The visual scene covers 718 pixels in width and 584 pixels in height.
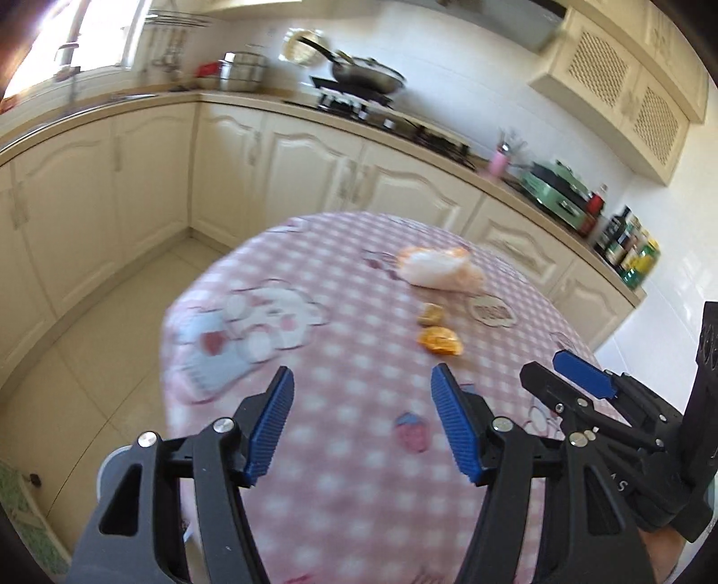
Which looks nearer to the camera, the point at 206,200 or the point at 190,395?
the point at 190,395

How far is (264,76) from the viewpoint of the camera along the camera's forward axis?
1.120 m

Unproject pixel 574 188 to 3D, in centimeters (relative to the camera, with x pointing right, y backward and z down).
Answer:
(74.4, -69.6, -39.1)

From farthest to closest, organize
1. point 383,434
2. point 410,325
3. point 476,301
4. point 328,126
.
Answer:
point 328,126 > point 476,301 > point 410,325 > point 383,434

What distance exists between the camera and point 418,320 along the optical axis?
0.262m

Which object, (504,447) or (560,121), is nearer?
(504,447)

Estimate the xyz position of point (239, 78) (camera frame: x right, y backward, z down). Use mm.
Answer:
(-636, -990, -1157)

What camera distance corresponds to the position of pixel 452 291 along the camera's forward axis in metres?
0.329

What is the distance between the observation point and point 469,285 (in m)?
0.306

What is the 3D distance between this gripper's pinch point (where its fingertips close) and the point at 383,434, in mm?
67

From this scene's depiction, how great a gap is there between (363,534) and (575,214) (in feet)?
3.598

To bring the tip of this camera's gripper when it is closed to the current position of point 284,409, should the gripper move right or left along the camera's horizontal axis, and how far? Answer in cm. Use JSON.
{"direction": "left", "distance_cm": 3.0}

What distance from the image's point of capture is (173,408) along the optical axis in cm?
13.3

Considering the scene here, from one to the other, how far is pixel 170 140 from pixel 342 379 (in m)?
1.233

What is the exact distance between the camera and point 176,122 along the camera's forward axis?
0.771 metres

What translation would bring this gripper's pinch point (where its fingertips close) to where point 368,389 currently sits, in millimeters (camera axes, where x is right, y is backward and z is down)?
(5, -61, 29)

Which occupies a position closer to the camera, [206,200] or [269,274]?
[269,274]

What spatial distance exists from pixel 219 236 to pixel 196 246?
0.183 m

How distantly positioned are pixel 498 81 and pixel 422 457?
1482 mm

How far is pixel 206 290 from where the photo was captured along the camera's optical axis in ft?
0.683

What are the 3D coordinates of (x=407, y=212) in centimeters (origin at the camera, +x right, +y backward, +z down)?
(15.1, -87.4, -29.0)

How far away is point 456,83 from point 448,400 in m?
1.439

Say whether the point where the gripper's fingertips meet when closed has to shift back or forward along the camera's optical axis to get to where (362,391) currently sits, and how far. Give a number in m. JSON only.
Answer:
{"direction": "forward", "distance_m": 0.058}

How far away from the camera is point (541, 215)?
715 mm

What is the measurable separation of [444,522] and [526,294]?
15.34 inches

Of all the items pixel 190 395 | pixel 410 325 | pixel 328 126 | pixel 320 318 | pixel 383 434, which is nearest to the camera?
pixel 190 395

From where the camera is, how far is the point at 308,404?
0.168 meters
